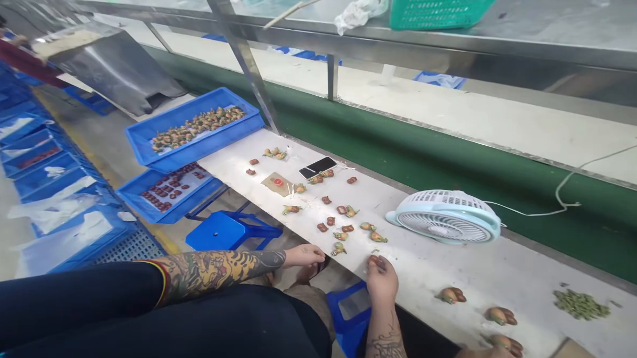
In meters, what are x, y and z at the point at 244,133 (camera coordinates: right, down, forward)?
(-0.381, -0.306, 0.841)

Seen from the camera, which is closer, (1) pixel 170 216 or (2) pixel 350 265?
(2) pixel 350 265

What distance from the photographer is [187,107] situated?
35.16 inches

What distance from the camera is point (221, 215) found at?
0.95 metres

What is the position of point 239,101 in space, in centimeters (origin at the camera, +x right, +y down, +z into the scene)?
(-43.4, -55.8, 90.8)

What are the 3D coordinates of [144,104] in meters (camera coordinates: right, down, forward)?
(-1.125, -0.637, 1.037)

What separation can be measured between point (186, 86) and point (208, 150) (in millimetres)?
813

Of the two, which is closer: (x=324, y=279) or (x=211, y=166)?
(x=211, y=166)

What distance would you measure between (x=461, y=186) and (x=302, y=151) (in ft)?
2.16

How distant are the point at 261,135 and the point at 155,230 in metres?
1.76

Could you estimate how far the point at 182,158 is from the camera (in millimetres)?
756

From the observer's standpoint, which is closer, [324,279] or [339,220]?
[339,220]

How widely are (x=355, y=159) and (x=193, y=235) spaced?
1.05 m

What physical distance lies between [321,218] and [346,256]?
175mm

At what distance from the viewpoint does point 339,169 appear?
0.70 m

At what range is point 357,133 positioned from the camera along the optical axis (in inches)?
30.69

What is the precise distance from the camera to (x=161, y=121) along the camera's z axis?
2.859 feet

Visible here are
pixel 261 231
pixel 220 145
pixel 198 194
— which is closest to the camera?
pixel 220 145

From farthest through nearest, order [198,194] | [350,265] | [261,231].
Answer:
1. [261,231]
2. [198,194]
3. [350,265]

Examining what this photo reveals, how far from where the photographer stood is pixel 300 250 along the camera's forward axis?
423mm

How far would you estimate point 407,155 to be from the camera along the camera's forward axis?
0.71m

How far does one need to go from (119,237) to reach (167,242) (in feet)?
1.72

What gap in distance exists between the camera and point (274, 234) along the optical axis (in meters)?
1.25
